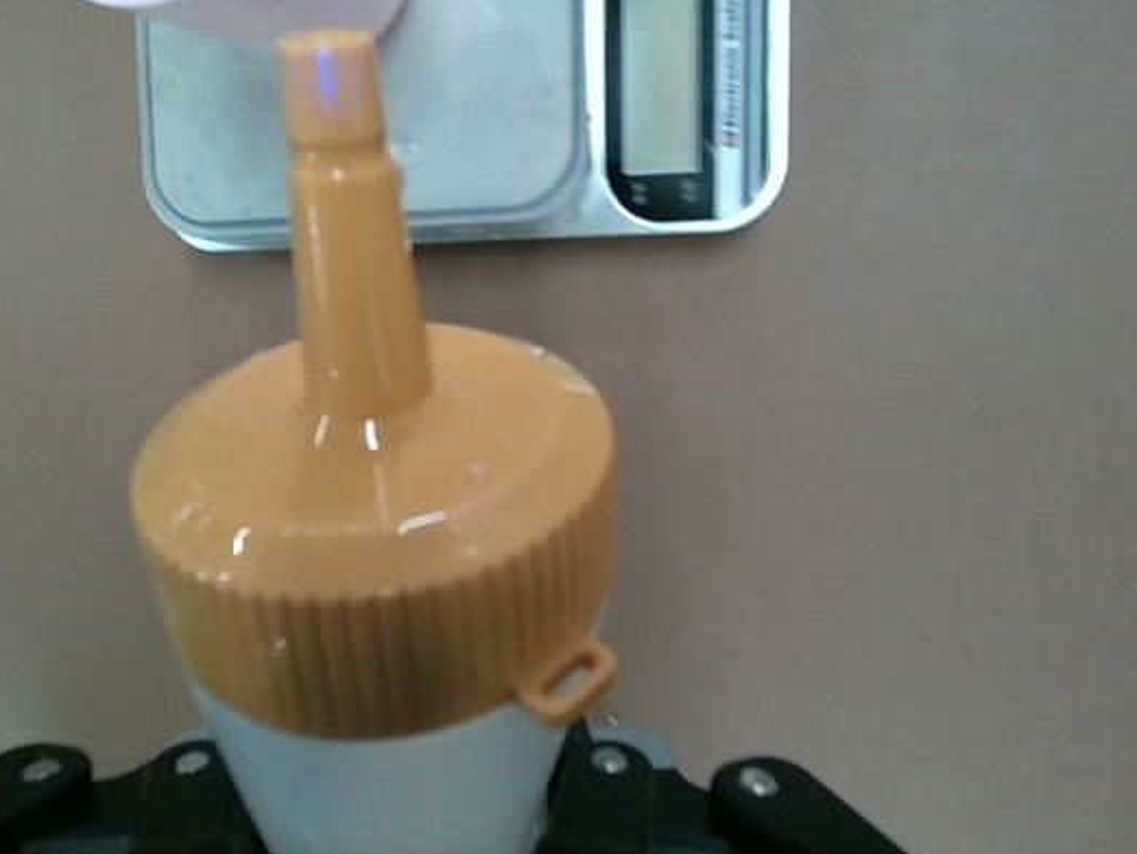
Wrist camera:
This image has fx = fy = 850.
Question: How broad is the narrow nozzle?
Answer: 1.0 centimetres

Question: From where this photo was taken, how far away is the small translucent whitish squeeze bottle?
Answer: 7.7 centimetres

Question: What's the spatial distance between the narrow nozzle at pixel (356, 282) and the small translucent whitish squeeze bottle at pixel (372, 509)?
Answer: 2.1 centimetres

Question: Estimate the actual length of the narrow nozzle.
Answer: 3.6 centimetres

Question: Depth of the narrow nozzle from the viewer?
Answer: 8.0 centimetres

